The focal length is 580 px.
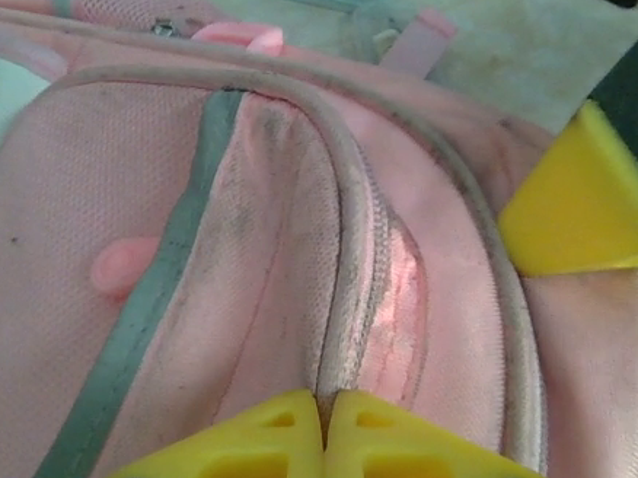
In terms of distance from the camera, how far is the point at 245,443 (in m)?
0.075

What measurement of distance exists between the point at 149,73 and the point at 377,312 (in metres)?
0.108

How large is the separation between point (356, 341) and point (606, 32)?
14.65 inches

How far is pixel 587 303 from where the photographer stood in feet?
0.426

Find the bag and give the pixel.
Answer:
[286,238]

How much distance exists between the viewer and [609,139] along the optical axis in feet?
0.373

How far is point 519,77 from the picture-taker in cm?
35.1

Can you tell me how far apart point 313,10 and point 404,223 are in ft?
0.891

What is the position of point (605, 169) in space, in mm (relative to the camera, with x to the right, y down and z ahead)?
(58, -14, 114)

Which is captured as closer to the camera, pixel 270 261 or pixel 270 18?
pixel 270 261

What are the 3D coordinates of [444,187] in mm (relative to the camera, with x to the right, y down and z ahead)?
(31, -13, 141)

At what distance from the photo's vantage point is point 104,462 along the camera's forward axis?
0.111 meters

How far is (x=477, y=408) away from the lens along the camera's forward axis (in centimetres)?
11.3

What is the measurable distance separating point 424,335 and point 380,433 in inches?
1.68

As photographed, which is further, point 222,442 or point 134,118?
point 134,118

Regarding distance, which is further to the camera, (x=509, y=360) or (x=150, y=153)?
(x=150, y=153)

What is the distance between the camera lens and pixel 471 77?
0.347 metres

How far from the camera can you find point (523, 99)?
0.343 meters
